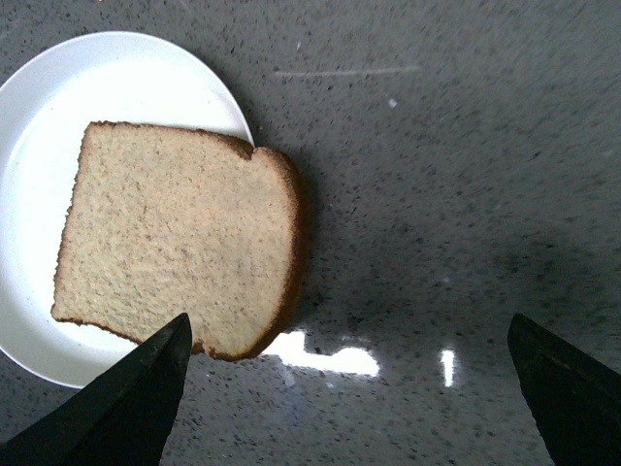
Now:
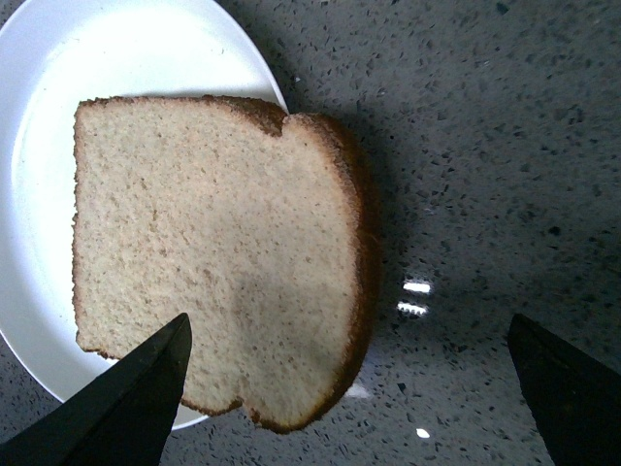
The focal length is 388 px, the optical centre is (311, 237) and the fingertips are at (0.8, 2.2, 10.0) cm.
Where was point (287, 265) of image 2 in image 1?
[246, 244]
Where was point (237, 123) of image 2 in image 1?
[221, 149]
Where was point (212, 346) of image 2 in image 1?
[182, 304]
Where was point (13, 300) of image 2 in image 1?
out of view
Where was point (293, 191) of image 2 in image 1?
[255, 196]
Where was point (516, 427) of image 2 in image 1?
[393, 376]
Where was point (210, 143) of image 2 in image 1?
[198, 161]
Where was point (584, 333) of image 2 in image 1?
[435, 307]
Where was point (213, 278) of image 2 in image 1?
[189, 254]
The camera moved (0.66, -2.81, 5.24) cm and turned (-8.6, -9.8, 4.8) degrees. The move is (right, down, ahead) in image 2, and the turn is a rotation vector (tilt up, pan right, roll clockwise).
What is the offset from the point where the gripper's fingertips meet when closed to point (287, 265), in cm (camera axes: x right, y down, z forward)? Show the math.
Same point in image 1: (246, 244)
Lens distortion: small
With the camera's turn undone = (246, 244) rotated by (8.6, 9.8, -4.8) degrees = (311, 188)
Disparity in y = 188 - 265 = -77 px
Pixels from centre = 188 - 237 = -49 px
Depth = (focal length * move down - pixels from centre * move ahead) / disparity = (388 * (-2.81) - (-49) * 5.24) / (-77) = (-1090.28 - (-256.76)) / (-77) = -833.52 / (-77) = 10.8 cm
Right of the camera = (x - centre x) * depth / focal length = (287 - 311) * 10.8 / 388 = -0.7 cm
Down from the camera = (y - centre y) * depth / focal length = (265 - 237) * 10.8 / 388 = 0.8 cm
From the fingertips = (right, down, depth) - fingertips = (-0.7, 0.8, 10.8) - (0.8, 2.2, 10.0) = (-1.5, -1.4, 0.8) cm
Between the fingers? maybe
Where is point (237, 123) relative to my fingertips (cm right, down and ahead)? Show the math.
Same point in image 1: (221, 149)
Lens distortion: small
With the camera's turn undone = (221, 149) rotated by (8.6, 9.8, -4.8) degrees = (277, 94)
Disparity in x = 277 - 237 = 40 px
Pixels from centre = 277 - 311 = -34 px
Depth = (focal length * move right - pixels from centre * move ahead) / disparity = (388 * 0.66 - (-34) * 5.24) / 40 = (256.08 - (-178.16)) / 40 = 434.24 / 40 = 10.9 cm
Right of the camera = (x - centre x) * depth / focal length = (237 - 311) * 10.9 / 388 = -2.1 cm
Down from the camera = (y - centre y) * depth / focal length = (123 - 237) * 10.9 / 388 = -3.2 cm
From the fingertips = (right, down, depth) - fingertips = (-2.1, -3.2, 10.9) - (0.8, 2.2, 10.0) = (-2.9, -5.4, 0.9) cm
Between the fingers? no
